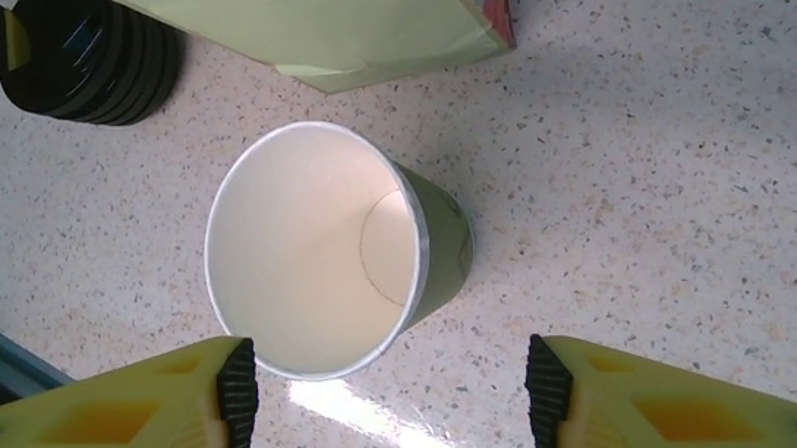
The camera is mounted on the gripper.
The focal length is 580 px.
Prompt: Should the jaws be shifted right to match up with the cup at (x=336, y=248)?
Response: no

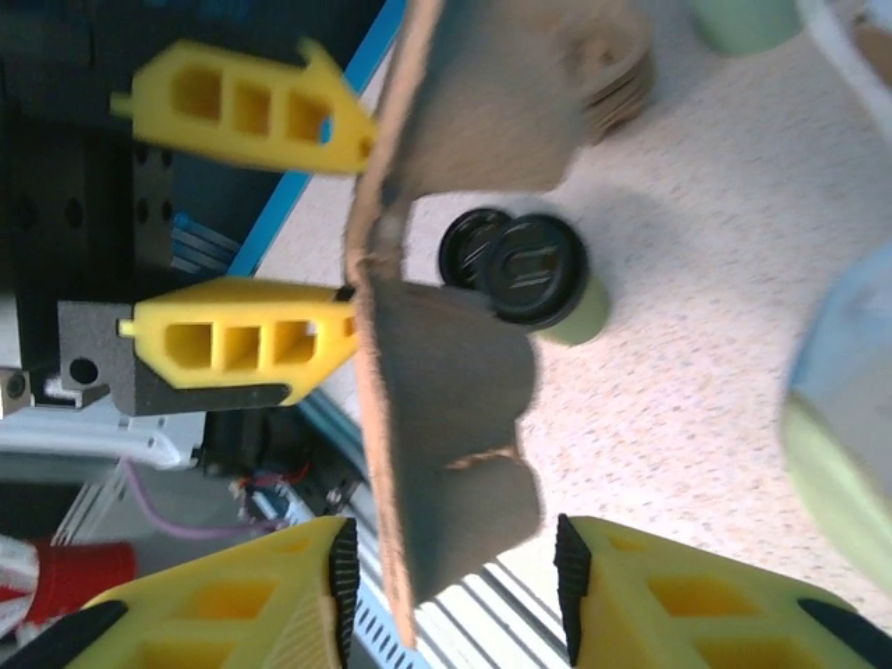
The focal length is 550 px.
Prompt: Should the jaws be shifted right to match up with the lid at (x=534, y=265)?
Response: yes

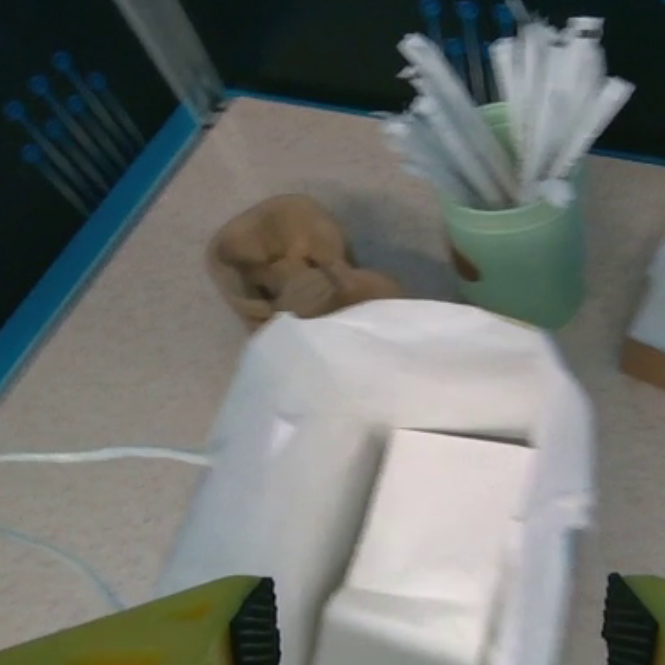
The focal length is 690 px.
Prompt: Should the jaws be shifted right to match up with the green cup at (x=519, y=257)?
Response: yes

